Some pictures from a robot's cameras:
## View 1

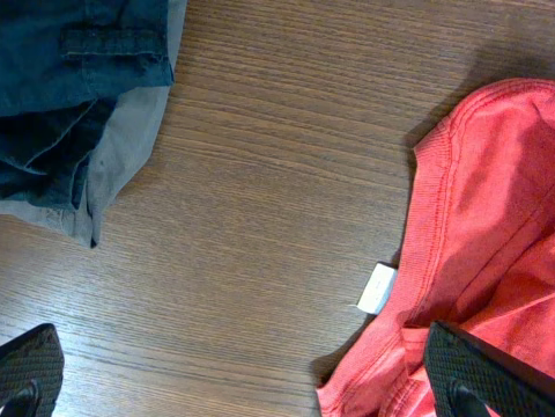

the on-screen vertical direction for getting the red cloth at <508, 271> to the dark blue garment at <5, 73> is up
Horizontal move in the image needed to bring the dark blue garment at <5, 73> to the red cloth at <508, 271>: right.
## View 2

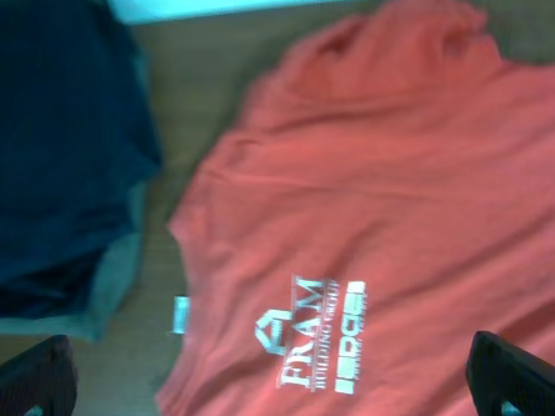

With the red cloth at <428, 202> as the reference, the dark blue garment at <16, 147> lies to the left in the picture.
